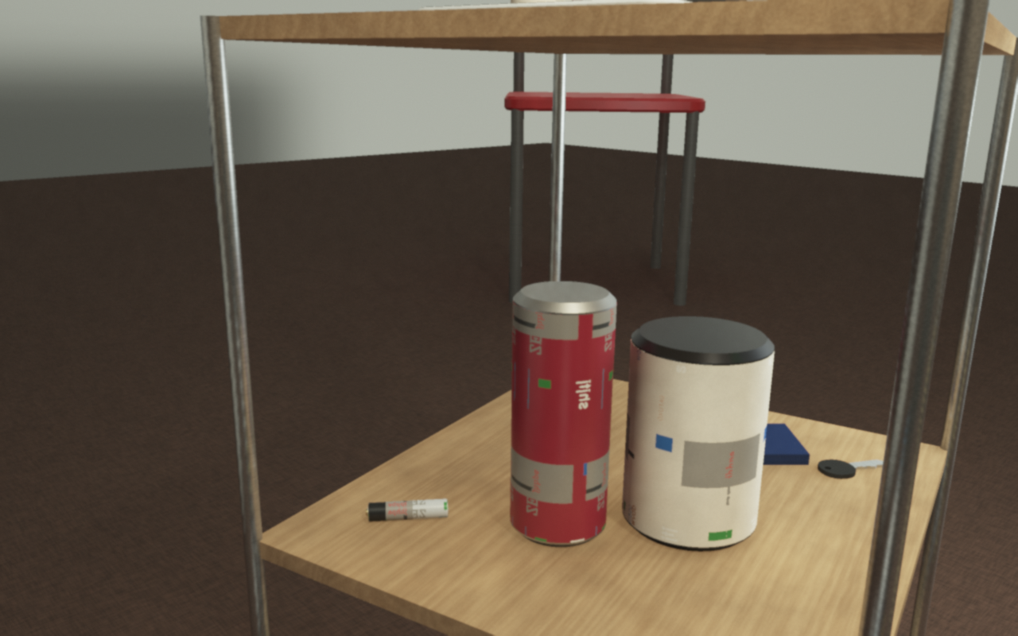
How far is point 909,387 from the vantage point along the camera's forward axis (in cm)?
26.4

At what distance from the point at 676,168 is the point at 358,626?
164.99 inches

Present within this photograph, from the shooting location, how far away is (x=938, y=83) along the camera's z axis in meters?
0.24

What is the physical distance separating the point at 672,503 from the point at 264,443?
0.90 meters

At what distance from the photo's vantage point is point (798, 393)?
56.94 inches

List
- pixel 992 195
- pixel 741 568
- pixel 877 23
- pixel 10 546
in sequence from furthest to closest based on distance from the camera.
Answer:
pixel 10 546
pixel 992 195
pixel 741 568
pixel 877 23

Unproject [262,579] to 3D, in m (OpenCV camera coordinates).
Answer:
(-0.133, 0.141, 0.466)

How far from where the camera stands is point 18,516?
1026 millimetres

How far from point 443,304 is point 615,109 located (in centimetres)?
57.3

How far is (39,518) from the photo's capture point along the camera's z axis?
40.19 inches

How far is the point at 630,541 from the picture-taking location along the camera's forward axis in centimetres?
46.4

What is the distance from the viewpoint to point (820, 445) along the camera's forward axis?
1.923ft

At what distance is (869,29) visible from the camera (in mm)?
252

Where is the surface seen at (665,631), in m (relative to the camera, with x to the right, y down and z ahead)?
(0.071, 0.142, 0.390)

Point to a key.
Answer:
(845, 467)

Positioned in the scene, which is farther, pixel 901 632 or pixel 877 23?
pixel 901 632

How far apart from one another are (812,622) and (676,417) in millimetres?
112

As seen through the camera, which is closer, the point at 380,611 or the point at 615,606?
the point at 615,606
